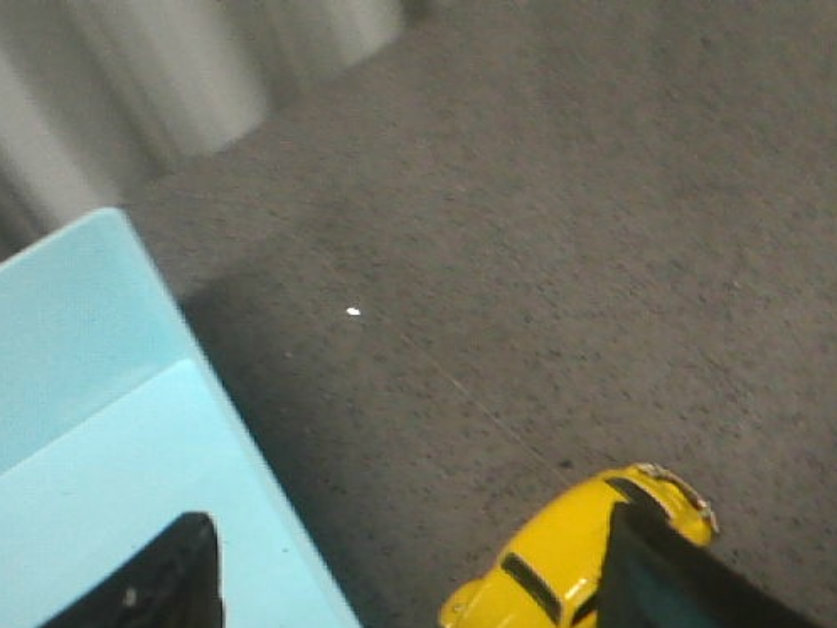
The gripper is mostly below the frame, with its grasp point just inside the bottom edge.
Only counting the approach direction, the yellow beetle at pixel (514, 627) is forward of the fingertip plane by 132 millimetres.
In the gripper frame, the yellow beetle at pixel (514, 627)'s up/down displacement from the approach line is 105 millimetres down.
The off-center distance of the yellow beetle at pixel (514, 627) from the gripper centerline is 40 millimetres right.
